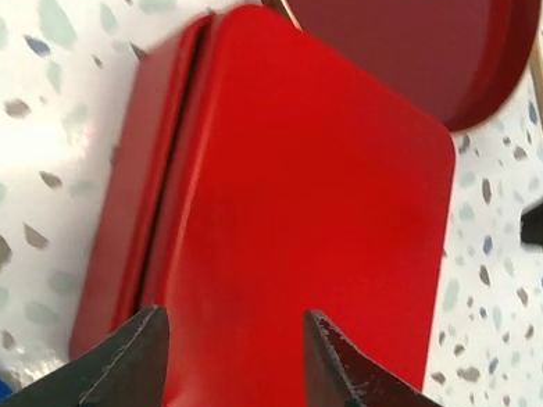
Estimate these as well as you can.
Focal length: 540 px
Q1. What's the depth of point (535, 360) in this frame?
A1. It's about 497 millimetres away.

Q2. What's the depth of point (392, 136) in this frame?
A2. It's about 295 millimetres away.

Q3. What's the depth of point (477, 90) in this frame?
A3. It's about 447 millimetres away.

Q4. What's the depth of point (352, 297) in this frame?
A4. It's about 272 millimetres away.

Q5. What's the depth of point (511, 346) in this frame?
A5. It's about 474 millimetres away.

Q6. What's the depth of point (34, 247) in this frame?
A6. It's about 251 millimetres away.

